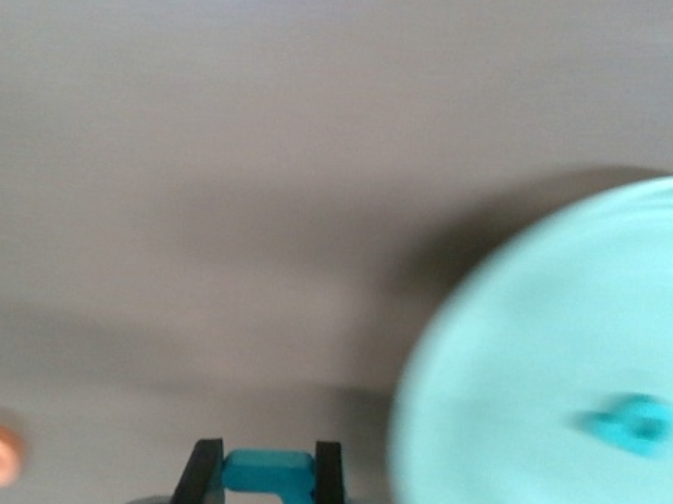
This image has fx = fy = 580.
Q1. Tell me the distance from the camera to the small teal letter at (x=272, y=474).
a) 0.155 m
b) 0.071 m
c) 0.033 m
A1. a) 0.155 m

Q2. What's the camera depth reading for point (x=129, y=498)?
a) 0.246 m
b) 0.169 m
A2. a) 0.246 m

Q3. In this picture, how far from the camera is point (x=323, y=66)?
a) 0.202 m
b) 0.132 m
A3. a) 0.202 m

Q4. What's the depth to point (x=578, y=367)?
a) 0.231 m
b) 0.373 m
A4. a) 0.231 m

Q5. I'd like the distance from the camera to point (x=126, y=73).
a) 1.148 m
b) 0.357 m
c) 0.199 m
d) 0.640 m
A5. c) 0.199 m

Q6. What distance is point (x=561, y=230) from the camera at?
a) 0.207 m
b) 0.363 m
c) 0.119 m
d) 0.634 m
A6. a) 0.207 m

